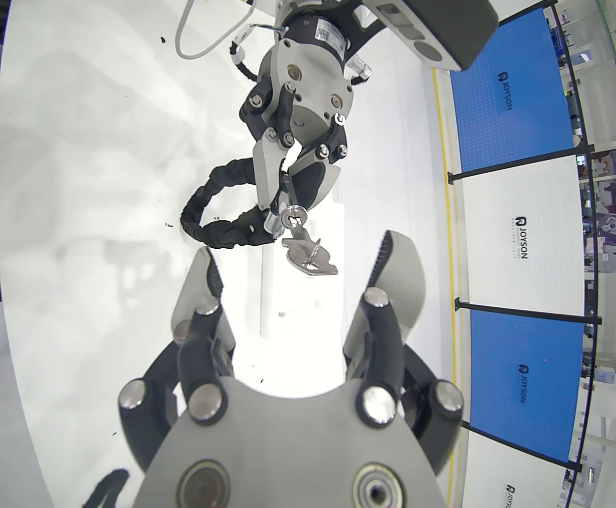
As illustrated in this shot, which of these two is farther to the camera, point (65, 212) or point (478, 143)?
point (478, 143)

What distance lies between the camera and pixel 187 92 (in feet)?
1.300

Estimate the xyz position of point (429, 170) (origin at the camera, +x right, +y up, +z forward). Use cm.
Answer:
(133.0, 77.7, 229.2)

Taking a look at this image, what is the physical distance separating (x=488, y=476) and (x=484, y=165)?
3750 mm

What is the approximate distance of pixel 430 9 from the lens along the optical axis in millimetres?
96

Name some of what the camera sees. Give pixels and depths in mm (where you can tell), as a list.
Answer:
- lock (294, 217): 161 mm
- key (311, 259)

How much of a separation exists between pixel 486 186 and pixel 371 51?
199.2 centimetres

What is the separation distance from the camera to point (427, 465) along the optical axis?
0.152 ft

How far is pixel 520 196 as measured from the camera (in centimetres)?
228.3

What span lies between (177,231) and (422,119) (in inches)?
103.93

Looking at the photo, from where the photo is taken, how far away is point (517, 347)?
2.287 m

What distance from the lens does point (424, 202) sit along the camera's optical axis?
86.27 inches

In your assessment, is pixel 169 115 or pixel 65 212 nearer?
pixel 65 212

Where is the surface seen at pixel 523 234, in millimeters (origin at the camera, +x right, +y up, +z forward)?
(2356, 115, 2254)

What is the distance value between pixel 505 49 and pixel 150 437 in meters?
4.006

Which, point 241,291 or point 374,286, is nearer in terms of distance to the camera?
point 374,286

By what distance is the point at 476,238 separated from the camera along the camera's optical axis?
261.1cm

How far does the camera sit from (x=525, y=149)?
7.353 ft
